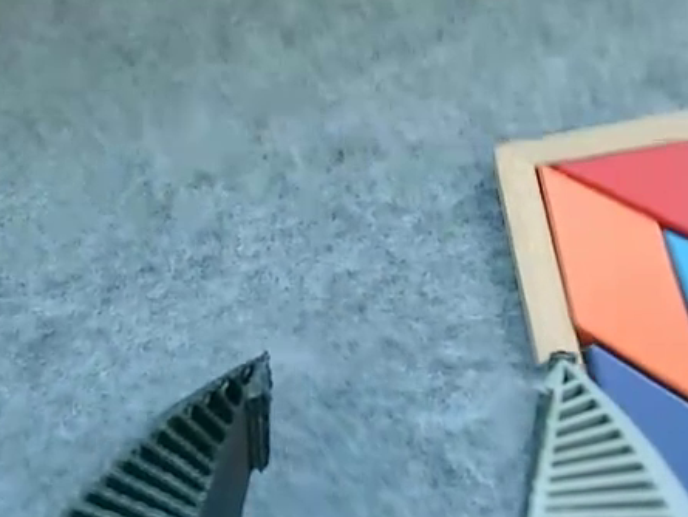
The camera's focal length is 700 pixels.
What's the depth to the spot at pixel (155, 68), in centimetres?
I'd say 25.4 centimetres.
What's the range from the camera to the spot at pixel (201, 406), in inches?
That's 4.3 inches.
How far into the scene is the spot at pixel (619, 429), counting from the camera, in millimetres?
I'd say 101 millimetres.
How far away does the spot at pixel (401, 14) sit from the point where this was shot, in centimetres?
Depth: 24.5 centimetres.
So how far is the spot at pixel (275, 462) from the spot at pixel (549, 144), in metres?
About 0.113 metres, straight-line.
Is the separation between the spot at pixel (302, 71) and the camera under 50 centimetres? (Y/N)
Y
